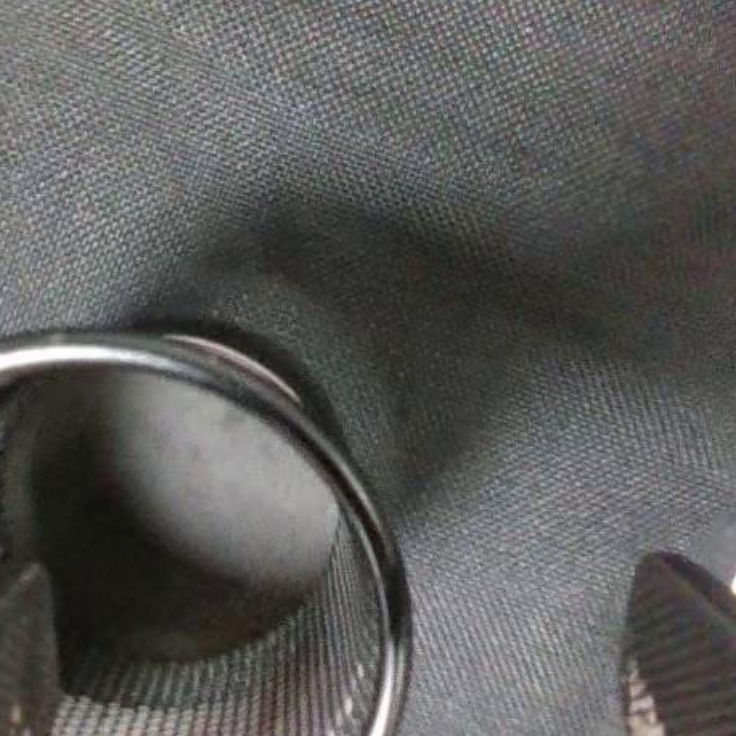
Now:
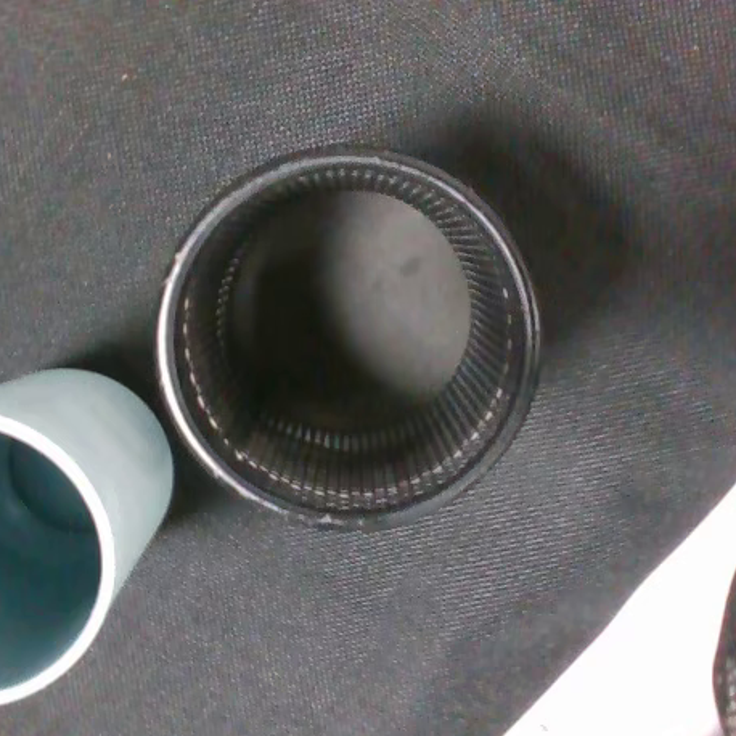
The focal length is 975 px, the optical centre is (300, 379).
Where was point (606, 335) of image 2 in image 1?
[519, 434]
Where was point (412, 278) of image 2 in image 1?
[238, 432]
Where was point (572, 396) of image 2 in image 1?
[498, 524]
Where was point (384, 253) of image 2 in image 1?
[191, 408]
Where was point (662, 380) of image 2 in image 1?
[610, 473]
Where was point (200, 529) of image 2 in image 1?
out of view
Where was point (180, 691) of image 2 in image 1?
out of view
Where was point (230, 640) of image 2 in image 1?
out of view
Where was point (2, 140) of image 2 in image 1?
out of view
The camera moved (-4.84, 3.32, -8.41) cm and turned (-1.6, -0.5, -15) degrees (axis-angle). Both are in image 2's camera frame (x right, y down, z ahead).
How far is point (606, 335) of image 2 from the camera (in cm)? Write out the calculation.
Match in image 1: (519, 434)
Lens distortion: small
Without the rotation = (519, 434) rotated by (1.6, 0.5, 15) degrees = (509, 463)
Disparity in y = 463 - 335 = 128 px
Pixels from centre = 463 - 379 = 84 px
Depth = (focal length * move down - pixels from centre * move ahead) / disparity = (975 * 3.32 - 84 * (-8.41)) / 128 = (3237 - (-706.44)) / 128 = 3943.44 / 128 = 30.8 cm
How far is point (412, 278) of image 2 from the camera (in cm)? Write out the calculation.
Match in image 1: (238, 432)
Lens distortion: small
Without the rotation = (238, 432) rotated by (1.6, 0.5, 15) degrees = (238, 388)
Disparity in x = 238 - 412 = -174 px
Pixels from centre = 238 - 300 = -62 px
Depth = (focal length * move right - pixels from centre * move ahead) / disparity = (975 * (-4.84) - (-62) * (-8.41)) / (-174) = (-4719 - 521.42) / (-174) = -5240.42 / (-174) = 30.1 cm
